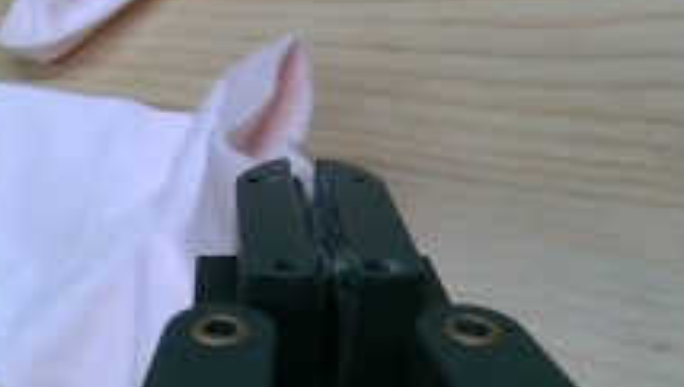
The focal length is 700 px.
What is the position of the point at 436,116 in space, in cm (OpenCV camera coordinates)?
(2.1, -1.8, 16.6)

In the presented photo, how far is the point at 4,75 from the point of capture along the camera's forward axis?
0.23 m

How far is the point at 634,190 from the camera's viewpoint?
14.3 centimetres

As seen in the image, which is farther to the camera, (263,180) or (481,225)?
(481,225)

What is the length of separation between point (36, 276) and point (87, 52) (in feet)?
0.29

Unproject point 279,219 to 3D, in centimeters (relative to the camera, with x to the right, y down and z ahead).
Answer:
(-0.8, 0.3, 8.6)

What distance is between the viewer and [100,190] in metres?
0.17

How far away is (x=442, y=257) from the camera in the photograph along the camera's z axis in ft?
0.49

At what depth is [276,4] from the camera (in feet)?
0.67

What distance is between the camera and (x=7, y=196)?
178mm

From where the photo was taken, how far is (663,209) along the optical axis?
0.458 ft

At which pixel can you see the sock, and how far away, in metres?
(4,231), 0.175 metres

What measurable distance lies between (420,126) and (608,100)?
0.130ft

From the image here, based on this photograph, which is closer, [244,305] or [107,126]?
[244,305]

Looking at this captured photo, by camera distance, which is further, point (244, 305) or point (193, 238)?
point (193, 238)

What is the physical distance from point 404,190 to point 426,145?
12mm

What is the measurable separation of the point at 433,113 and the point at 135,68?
98mm

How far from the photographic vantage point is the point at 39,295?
160mm
